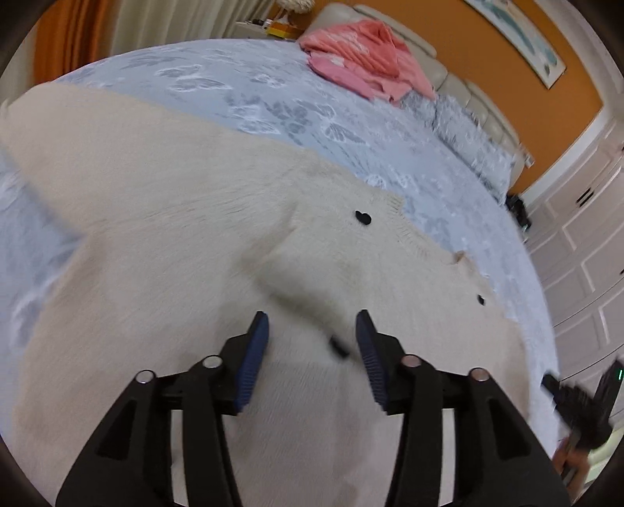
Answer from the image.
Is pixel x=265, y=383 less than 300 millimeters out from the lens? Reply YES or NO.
YES

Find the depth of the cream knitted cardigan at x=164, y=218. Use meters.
0.143

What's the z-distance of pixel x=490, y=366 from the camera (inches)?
8.9

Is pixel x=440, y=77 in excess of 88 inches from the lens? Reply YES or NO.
NO

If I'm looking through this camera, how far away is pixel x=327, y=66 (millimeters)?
593

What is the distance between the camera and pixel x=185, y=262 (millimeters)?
136

